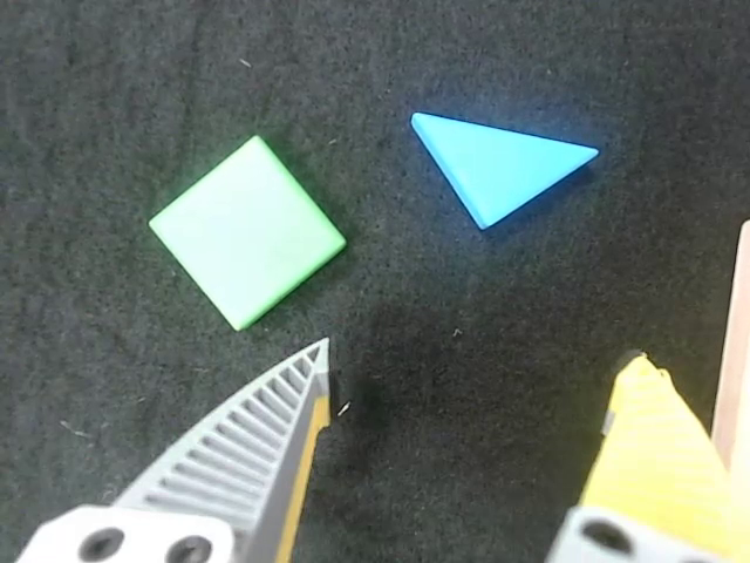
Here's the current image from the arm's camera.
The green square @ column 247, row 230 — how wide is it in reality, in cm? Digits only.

3.5

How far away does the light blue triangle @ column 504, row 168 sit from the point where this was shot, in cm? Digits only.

13.3

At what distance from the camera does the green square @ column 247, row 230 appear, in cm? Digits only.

13.1

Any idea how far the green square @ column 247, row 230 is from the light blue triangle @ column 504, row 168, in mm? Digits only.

66

